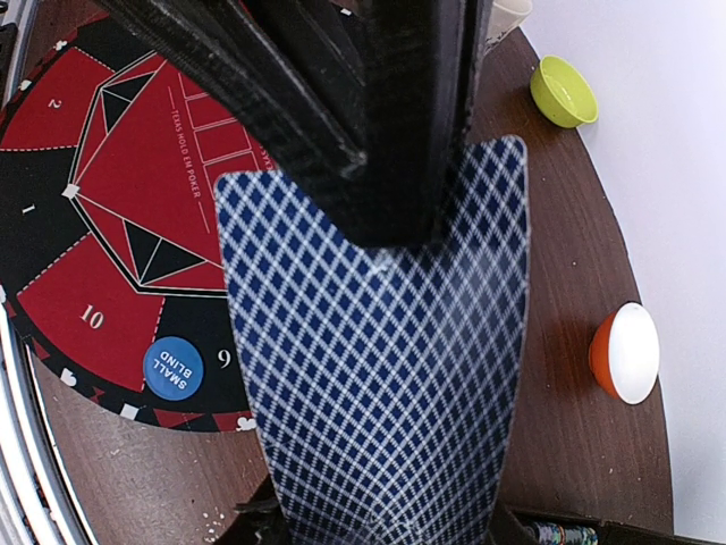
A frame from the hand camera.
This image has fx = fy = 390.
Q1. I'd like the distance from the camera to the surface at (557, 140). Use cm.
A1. around 47.2 centimetres

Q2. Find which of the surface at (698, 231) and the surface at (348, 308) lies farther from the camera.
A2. the surface at (698, 231)

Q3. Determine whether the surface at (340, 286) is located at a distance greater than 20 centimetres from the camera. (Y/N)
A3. N

